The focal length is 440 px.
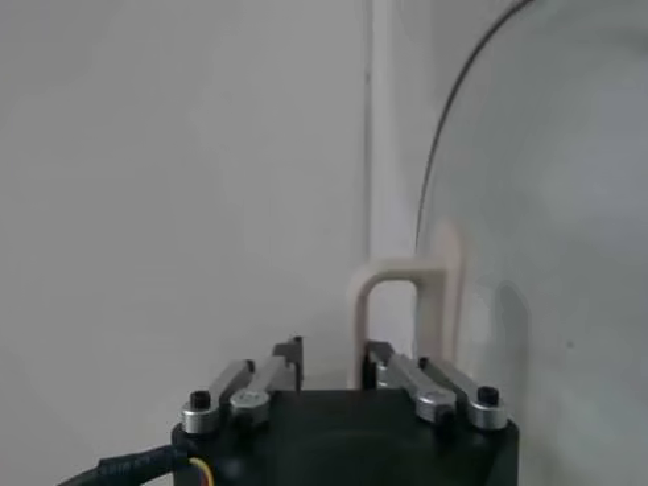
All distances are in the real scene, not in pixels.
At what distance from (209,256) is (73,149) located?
8.24 inches

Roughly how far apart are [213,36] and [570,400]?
499 millimetres

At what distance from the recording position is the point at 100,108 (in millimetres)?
506

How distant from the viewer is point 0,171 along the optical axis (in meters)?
0.512

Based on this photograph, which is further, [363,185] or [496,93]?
[363,185]

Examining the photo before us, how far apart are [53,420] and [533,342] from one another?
673mm

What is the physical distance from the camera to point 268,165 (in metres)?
0.544

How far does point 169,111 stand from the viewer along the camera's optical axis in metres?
0.515

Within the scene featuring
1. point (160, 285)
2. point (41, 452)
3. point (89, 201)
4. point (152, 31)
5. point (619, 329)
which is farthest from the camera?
point (41, 452)

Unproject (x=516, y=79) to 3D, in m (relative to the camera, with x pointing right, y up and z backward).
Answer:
(0.087, 0.074, -0.199)

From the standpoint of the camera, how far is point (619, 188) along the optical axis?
14.6 cm

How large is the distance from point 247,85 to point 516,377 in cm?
43.6

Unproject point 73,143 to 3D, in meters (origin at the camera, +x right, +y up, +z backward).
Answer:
(-0.305, 0.121, -0.513)

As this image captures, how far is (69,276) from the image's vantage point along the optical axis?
1.821ft

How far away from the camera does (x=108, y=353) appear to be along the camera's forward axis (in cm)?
58.9

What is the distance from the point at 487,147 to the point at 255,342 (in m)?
0.459

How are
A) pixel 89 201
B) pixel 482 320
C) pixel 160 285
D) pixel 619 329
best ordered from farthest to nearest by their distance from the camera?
1. pixel 160 285
2. pixel 89 201
3. pixel 482 320
4. pixel 619 329

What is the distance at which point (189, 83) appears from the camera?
1.672 ft

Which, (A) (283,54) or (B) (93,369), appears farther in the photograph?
(B) (93,369)

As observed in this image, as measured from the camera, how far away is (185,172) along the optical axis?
53.6cm

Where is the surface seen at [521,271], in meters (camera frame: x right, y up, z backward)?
(0.092, -0.013, -0.205)

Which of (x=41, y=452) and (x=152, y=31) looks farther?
(x=41, y=452)
